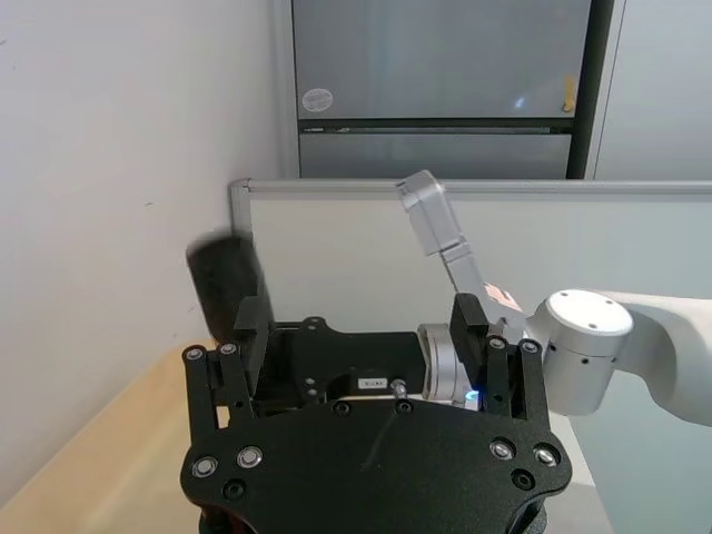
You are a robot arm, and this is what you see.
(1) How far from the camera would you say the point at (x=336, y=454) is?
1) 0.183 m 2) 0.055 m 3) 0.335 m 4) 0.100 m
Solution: 4
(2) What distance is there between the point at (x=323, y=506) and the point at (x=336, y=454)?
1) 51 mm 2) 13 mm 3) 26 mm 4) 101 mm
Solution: 2
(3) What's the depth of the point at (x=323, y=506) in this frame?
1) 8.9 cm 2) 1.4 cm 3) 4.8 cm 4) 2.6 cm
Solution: 1
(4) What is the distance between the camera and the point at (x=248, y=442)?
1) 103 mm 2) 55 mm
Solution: 1
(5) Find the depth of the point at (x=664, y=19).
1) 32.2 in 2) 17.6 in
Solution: 1
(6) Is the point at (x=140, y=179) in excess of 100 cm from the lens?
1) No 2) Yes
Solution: 1
